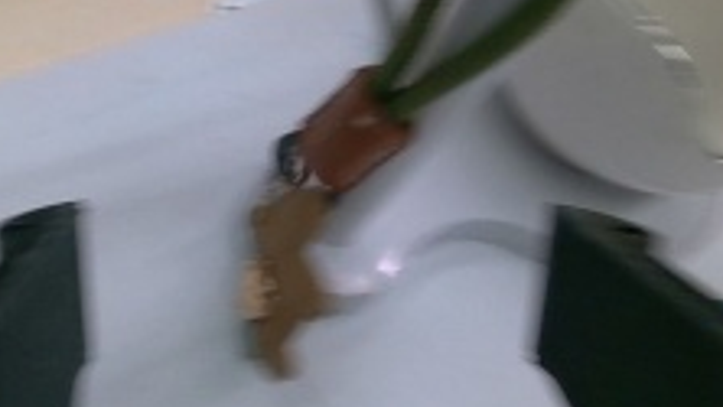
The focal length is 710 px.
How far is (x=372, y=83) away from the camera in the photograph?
0.571ft

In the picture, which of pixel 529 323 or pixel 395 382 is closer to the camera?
pixel 395 382

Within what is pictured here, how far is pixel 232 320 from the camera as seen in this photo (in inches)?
8.76

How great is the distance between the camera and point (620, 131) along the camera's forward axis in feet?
0.857

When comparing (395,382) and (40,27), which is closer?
(395,382)

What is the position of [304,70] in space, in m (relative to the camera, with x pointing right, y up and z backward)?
(-0.024, 0.054, -0.287)

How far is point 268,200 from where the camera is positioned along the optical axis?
0.217m

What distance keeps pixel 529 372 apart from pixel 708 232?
0.116 meters

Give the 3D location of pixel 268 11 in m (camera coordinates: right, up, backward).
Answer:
(-0.039, 0.080, -0.296)

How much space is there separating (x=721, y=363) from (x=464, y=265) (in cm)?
19.8

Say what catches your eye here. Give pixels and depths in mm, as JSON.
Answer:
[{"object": "brown tag", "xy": [353, 131], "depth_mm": 180}]

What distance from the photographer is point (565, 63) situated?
25.6cm

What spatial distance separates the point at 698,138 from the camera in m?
0.246

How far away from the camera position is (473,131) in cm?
28.7

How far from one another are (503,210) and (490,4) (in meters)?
0.132

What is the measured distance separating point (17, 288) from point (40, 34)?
224mm

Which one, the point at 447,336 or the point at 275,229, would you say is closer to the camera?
the point at 275,229

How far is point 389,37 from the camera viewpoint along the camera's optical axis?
0.180 m
